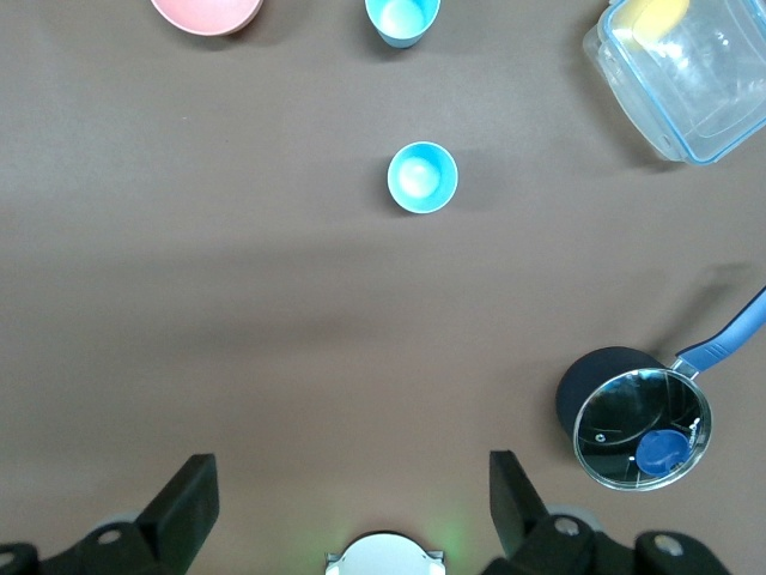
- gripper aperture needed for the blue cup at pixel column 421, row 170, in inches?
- The blue cup at pixel column 421, row 170 measures 3.2 inches across.
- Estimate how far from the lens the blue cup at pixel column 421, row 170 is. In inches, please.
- Seen from the camera, the blue cup at pixel column 421, row 170 lies at a depth of 22.1 inches.
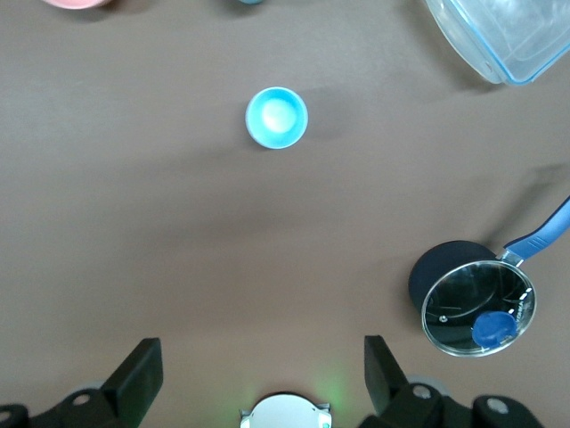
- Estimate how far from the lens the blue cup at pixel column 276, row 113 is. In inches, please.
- Seen from the camera, the blue cup at pixel column 276, row 113 lies at a depth of 19.4 inches.
